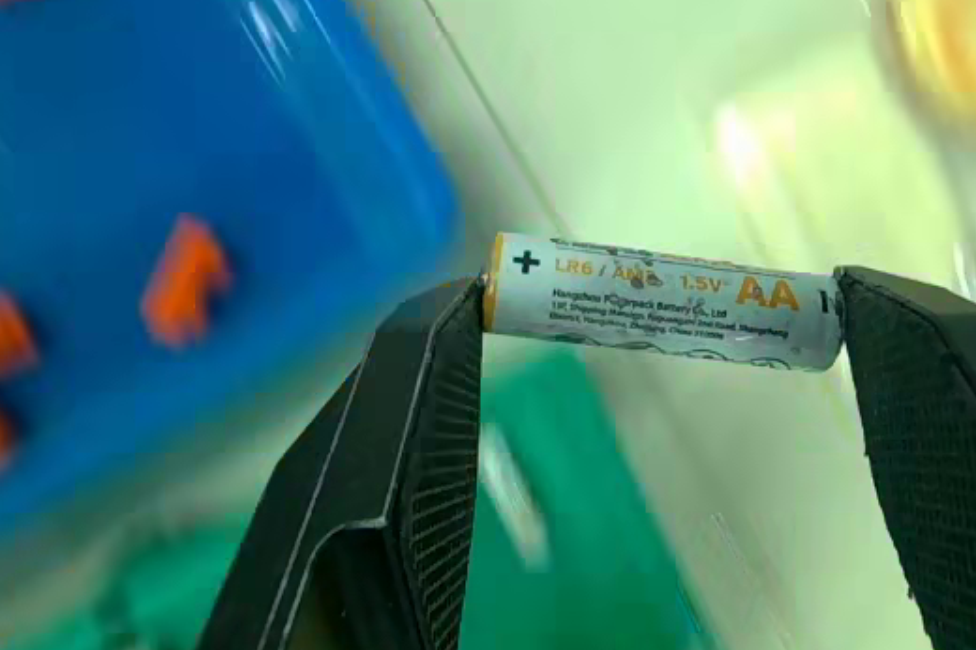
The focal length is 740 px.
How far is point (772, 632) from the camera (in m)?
0.300
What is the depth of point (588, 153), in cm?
30.7
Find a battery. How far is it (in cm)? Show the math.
Position in the image: (665, 301)
Edges: (487, 281), (839, 325)
Span in the image = √((839 - 487)² + (325 - 281)²) = 355 px
True span ≈ 4.8 cm
Distance = focal length · true span / span in the image = 740 · 4.8 / 355 = 10.0 cm
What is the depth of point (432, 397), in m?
0.071
